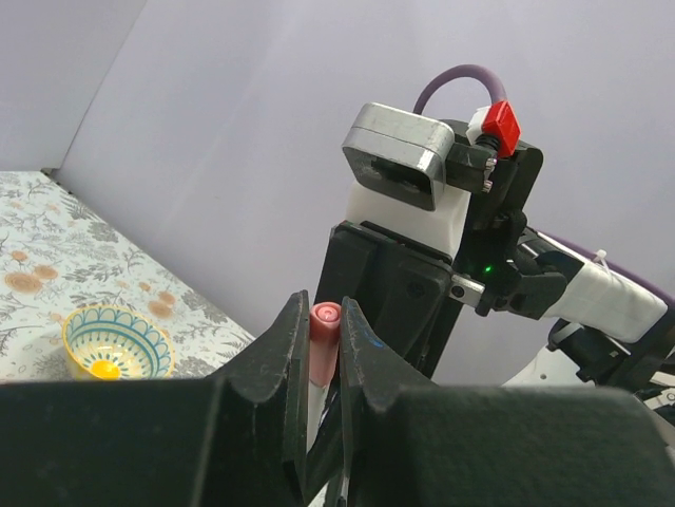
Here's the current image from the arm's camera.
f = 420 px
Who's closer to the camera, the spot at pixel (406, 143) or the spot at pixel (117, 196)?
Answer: the spot at pixel (406, 143)
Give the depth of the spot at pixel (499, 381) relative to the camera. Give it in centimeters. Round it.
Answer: approx. 75 cm
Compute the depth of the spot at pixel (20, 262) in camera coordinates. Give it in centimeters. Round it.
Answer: approx. 52 cm
